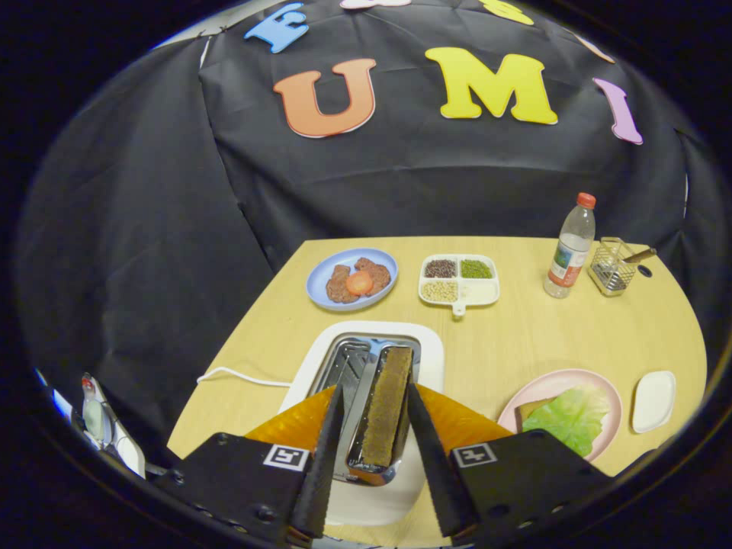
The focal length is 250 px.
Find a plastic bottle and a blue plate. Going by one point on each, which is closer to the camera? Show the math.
Plastic bottle: at (576, 239), depth ≈ 31.6 cm
Blue plate: at (348, 256), depth ≈ 60.6 cm
Depths: 31.6 < 60.6
Answer: plastic bottle
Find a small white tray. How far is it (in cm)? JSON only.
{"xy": [477, 290], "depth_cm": 45.4}
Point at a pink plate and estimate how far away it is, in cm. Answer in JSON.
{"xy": [555, 382], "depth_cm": 25.5}
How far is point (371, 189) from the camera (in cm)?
70.0
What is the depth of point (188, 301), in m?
0.60
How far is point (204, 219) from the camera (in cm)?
61.1
